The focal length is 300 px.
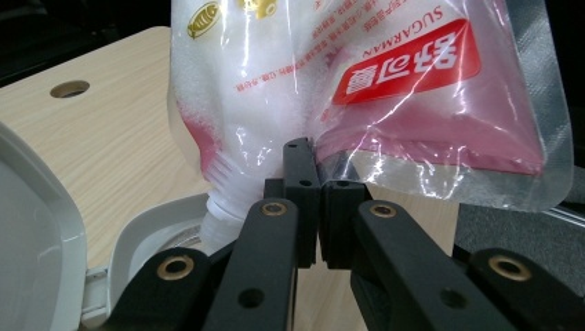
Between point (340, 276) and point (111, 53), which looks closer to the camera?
point (340, 276)

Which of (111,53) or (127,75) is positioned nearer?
(127,75)

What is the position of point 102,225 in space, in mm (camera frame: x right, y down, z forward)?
(-167, 53, 262)

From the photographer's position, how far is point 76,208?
0.431ft

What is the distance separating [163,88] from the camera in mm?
428

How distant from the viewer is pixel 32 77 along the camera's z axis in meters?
0.440

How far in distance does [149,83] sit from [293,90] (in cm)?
37.2

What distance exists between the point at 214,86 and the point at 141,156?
0.722ft

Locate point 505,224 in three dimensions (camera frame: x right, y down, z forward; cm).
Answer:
(73.3, 20.1, 102.2)

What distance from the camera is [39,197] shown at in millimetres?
123

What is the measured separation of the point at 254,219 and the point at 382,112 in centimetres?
5.7

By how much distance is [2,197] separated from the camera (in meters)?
0.107

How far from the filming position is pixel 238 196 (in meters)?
0.137

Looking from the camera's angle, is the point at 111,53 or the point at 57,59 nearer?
the point at 111,53

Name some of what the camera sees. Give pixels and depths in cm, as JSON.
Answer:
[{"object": "open white container", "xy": [148, 232], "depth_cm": 15.3}]

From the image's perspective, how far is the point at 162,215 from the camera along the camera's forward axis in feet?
0.507

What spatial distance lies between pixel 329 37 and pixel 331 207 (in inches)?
2.97

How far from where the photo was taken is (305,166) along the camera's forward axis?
0.100 m
